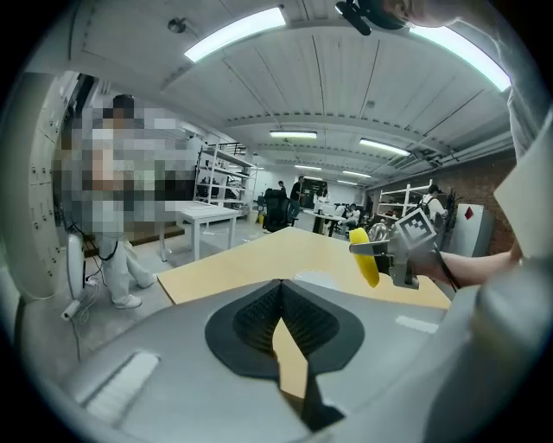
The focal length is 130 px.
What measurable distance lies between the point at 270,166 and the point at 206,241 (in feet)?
13.40

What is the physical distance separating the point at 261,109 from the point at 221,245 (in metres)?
2.98

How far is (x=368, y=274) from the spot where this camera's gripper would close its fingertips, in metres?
0.27

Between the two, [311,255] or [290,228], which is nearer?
[311,255]

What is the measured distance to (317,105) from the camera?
1.98 metres

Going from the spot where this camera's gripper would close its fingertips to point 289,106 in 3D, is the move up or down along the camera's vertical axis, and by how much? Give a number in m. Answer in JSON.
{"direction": "up", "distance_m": 2.317}

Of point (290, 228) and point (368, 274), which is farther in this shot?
point (290, 228)

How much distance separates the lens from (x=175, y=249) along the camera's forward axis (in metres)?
1.64

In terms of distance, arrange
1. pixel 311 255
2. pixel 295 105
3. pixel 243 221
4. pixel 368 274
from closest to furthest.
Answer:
pixel 368 274 < pixel 311 255 < pixel 295 105 < pixel 243 221

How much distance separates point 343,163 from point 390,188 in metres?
2.17

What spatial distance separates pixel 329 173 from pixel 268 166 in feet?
8.24

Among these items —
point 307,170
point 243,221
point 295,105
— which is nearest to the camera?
point 295,105

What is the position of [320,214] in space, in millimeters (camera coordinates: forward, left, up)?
(2638, -893, 75)

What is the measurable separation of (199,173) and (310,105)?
2981 mm

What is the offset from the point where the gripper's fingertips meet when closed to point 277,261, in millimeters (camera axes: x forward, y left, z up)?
(401, 6, -126)

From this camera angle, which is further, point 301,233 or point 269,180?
point 269,180

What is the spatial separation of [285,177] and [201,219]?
457.0 centimetres

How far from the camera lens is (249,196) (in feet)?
14.42

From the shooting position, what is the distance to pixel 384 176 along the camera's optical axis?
4214mm

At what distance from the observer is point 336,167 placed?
461.0cm

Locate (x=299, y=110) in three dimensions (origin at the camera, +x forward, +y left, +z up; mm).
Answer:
(2229, -456, 2231)

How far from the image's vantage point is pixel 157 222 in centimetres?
202.6

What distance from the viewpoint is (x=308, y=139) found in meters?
3.58

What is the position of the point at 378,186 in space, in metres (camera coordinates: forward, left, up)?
(4.284, -3.943, 1.225)

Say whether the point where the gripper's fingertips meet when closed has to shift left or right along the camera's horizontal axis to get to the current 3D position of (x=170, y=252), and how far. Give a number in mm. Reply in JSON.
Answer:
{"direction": "left", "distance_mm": 1555}

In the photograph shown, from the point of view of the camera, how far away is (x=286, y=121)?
2.47 m

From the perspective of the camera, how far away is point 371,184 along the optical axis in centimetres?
445.1
